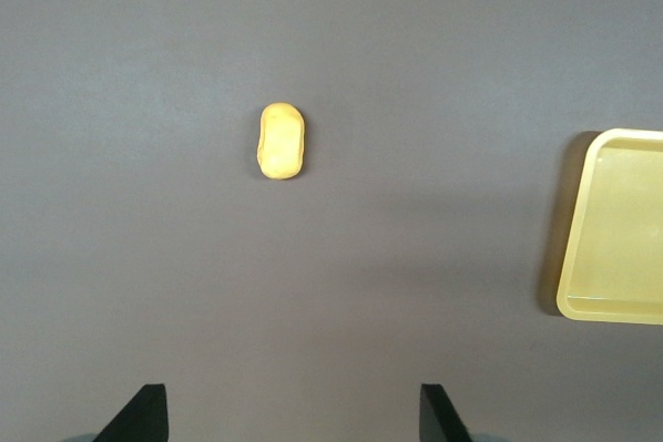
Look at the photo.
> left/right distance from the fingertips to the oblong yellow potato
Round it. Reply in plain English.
The sideways correction needed to align the end effector with the oblong yellow potato is 4 centimetres to the left.
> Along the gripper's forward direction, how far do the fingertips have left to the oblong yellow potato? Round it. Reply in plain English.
To be level with the oblong yellow potato, the gripper must still advance 37 centimetres.
